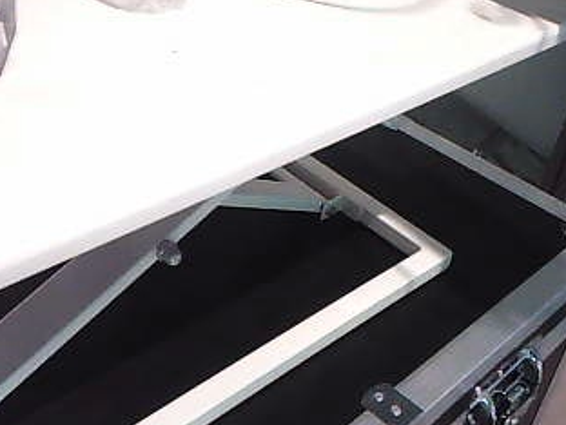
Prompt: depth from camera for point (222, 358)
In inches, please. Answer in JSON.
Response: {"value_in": 24.7}

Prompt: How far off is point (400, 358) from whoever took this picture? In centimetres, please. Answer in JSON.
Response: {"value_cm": 67.6}

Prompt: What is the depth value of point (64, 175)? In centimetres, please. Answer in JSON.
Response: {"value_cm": 34.9}

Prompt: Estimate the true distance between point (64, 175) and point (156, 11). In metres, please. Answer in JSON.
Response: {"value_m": 0.182}

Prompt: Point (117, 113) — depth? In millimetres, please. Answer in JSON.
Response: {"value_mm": 394}

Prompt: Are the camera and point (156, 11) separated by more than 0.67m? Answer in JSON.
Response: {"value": false}

